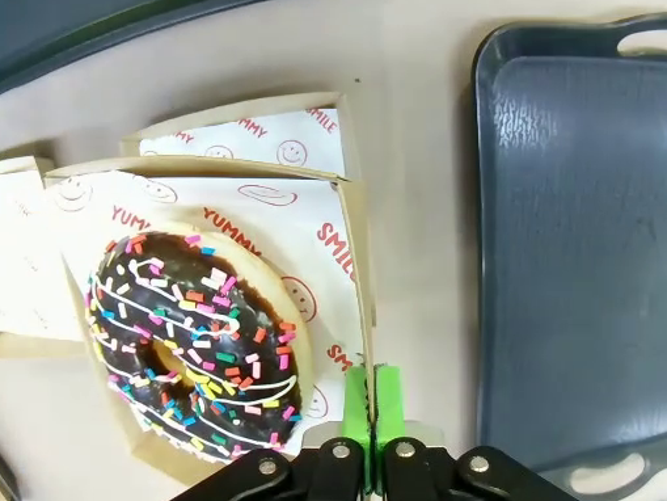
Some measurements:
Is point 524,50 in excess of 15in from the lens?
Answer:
No.
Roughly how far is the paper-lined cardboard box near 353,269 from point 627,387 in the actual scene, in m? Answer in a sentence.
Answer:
In the real scene, the paper-lined cardboard box near 353,269 and point 627,387 are separated by 0.337m, point to point.
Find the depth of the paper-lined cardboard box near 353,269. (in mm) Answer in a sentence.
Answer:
Seen from the camera, the paper-lined cardboard box near 353,269 lies at a depth of 137mm.
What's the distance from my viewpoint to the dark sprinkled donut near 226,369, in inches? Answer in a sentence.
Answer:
Measured from the camera, the dark sprinkled donut near 226,369 is 6.0in away.
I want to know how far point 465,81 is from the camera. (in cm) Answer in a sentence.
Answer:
Relative to the camera, point 465,81 sits at a depth of 26.1cm.
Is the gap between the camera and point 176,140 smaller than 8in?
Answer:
No.
